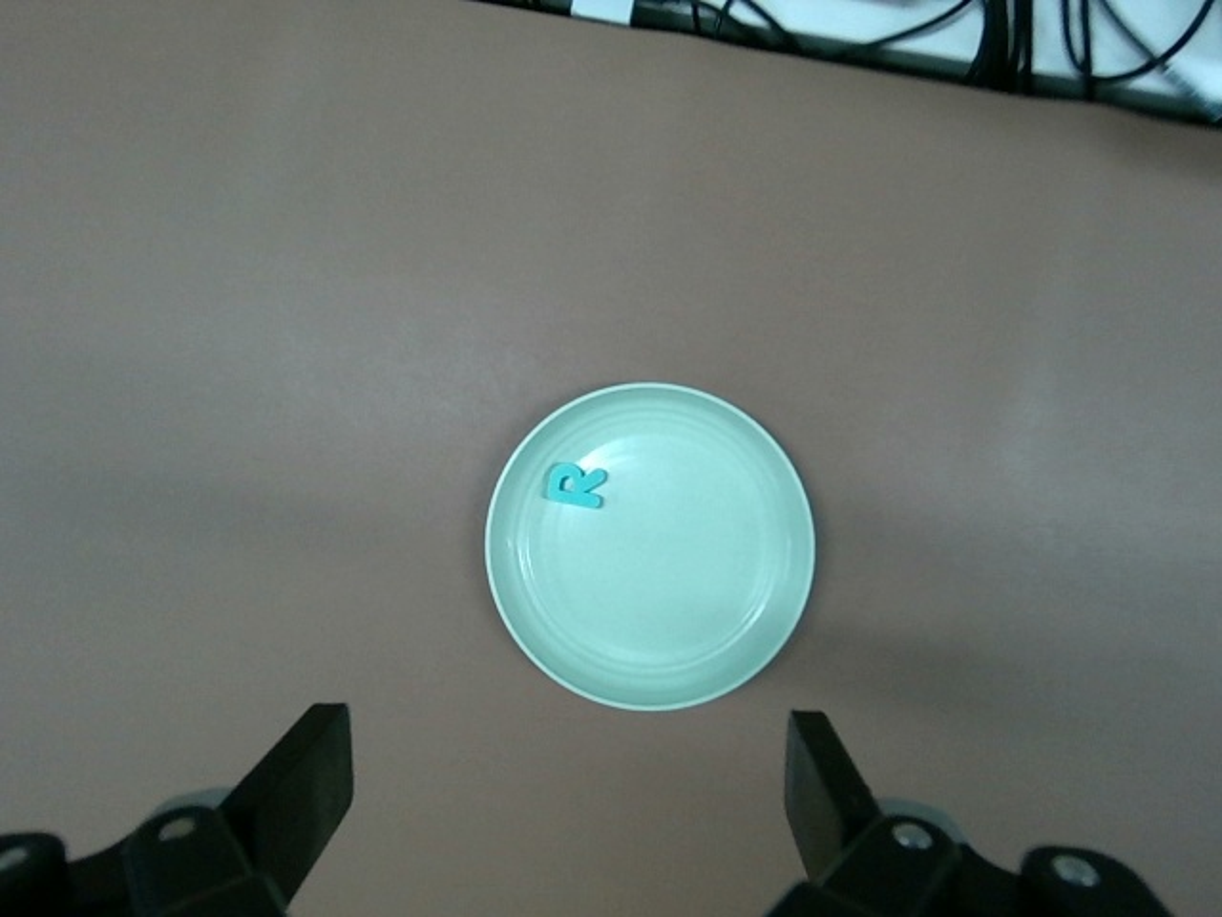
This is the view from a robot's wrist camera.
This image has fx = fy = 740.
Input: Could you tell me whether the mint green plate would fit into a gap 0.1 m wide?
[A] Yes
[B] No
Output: [B] No
